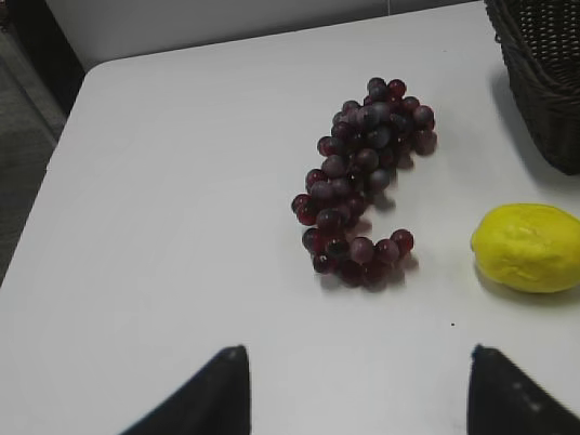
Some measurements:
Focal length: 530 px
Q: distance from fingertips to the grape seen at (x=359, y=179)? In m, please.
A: 0.392 m.
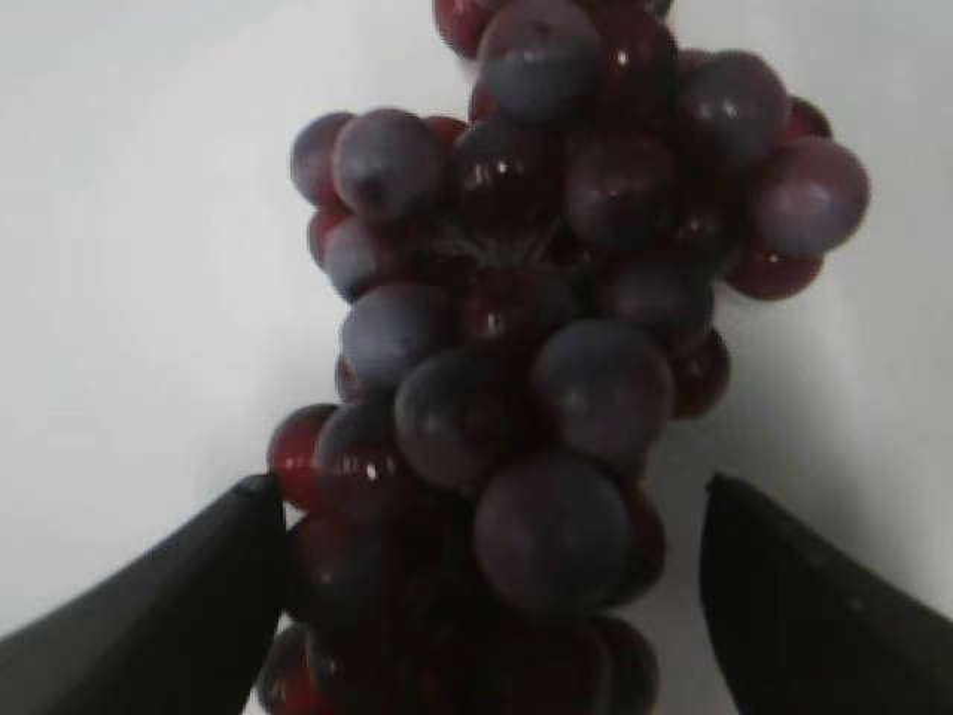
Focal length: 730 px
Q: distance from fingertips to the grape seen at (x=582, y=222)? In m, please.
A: 0.053 m.
